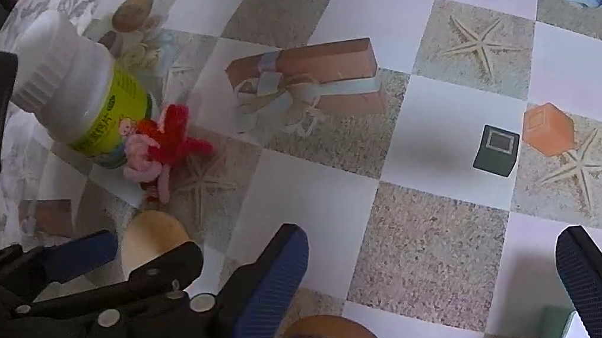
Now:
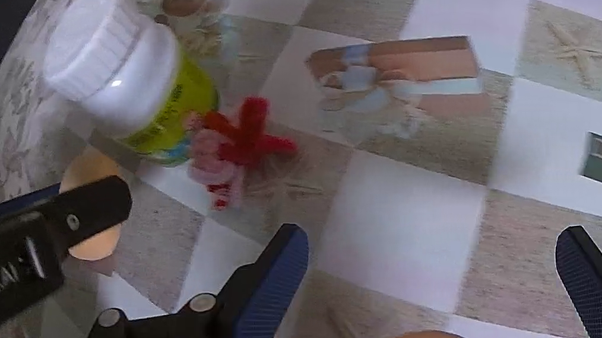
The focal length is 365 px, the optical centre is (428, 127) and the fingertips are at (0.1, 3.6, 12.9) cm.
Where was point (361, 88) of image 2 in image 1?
[269, 92]
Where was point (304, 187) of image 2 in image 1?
[221, 183]
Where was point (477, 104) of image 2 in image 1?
[373, 102]
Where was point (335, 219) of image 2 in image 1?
[245, 212]
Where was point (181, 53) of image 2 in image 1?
[115, 67]
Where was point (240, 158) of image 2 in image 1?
[165, 159]
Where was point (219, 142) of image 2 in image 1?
[148, 144]
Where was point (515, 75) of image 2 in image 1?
[412, 72]
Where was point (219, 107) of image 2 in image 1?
[151, 114]
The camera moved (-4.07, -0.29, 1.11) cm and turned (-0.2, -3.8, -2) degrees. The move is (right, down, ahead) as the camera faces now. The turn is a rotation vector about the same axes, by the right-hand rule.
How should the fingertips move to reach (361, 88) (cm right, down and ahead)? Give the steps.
Match in image 1: (269, 92)
Lens distortion: too large to triangulate
Estimated depth ≈ 18.7 cm
Right of the camera = (x − centre x) × depth ÷ focal length = (361 − 428) × 18.7 ÷ 365 = -3.4 cm
Down from the camera = (y − centre y) × depth ÷ focal length = (88 − 127) × 18.7 ÷ 365 = -2.0 cm
From the fingertips = (right, down, depth) − fingertips = (-3.4, -2.0, 18.7) − (0.1, 3.6, 12.9) = (-3.5, -5.6, 5.8) cm
If I closed now, would that point be between the fingertips? no
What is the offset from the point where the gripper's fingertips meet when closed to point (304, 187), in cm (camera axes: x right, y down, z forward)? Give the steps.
Match in image 1: (221, 183)
Lens distortion: too large to triangulate
Estimated depth ≈ 16.6 cm
Right of the camera ≈ -5.9 cm
Down from the camera ≈ 2.8 cm
From the fingertips = (right, down, depth) − fingertips = (-5.9, 2.8, 16.6) − (0.1, 3.6, 12.9) = (-6.0, -0.8, 3.7) cm
If I closed now, would that point be between the fingertips? no
